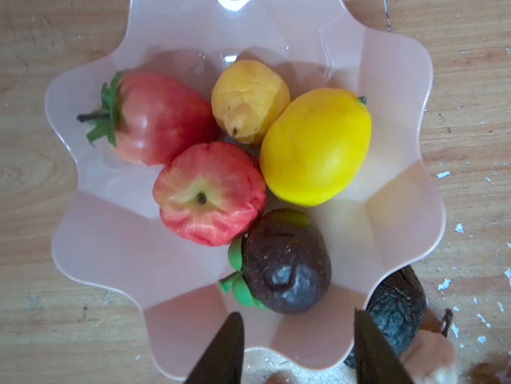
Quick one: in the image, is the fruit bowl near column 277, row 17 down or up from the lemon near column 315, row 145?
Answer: up
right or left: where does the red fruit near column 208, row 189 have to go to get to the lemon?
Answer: right
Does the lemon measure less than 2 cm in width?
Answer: no
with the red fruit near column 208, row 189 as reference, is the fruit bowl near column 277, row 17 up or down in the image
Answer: up
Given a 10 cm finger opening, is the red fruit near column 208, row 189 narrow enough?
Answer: yes
